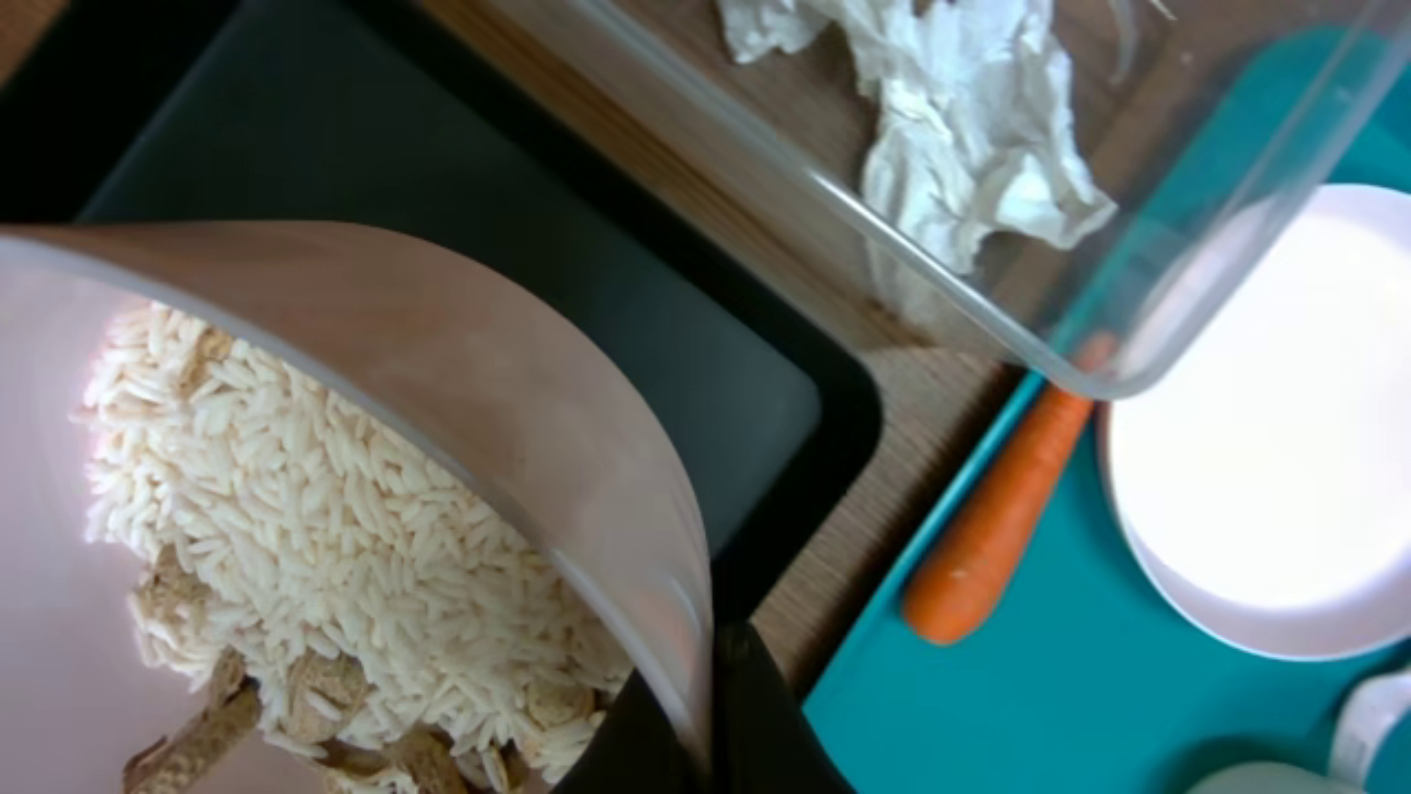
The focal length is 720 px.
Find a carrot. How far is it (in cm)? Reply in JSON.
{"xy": [957, 583], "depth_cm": 25.7}
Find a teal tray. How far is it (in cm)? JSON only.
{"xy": [1090, 698], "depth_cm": 29.7}
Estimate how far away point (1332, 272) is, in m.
0.283
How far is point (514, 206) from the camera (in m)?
0.258
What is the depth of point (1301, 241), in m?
0.280
